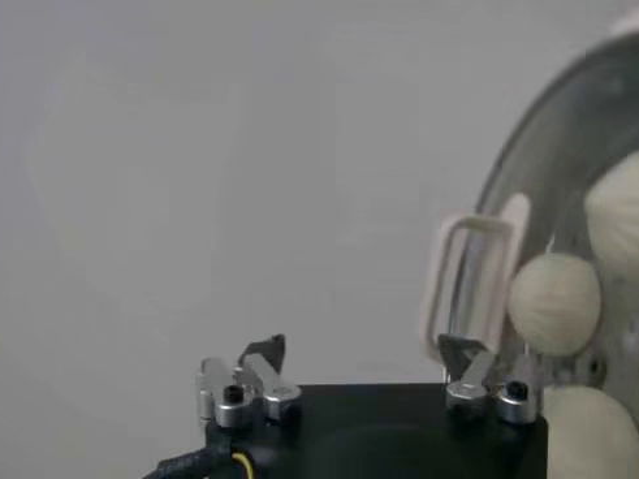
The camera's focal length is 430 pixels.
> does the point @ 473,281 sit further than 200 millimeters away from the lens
yes
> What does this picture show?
A robot gripper with metal fingers is near a clear, rounded container with a pale handle and several off-white round objects, against a plain grey surface.
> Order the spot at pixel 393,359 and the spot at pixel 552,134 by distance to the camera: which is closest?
Pretty sure it's the spot at pixel 552,134.
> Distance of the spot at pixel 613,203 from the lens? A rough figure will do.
Looks like 229 millimeters.
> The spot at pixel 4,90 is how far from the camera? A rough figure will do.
540 millimeters.
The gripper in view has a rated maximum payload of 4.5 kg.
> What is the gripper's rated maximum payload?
The gripper's rated maximum payload is 4.5 kg.
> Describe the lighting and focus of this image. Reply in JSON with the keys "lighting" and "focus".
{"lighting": "dim and even", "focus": "somewhat soft and blurry"}
